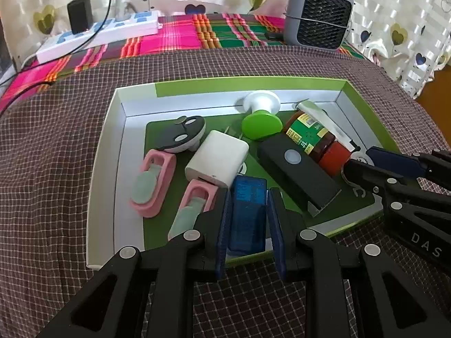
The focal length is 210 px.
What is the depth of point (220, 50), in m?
0.283
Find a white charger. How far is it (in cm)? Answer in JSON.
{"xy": [217, 161], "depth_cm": 13.9}
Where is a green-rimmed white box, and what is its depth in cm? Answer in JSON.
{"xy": [139, 110], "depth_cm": 17.6}
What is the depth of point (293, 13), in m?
0.283
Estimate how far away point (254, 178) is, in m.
0.140
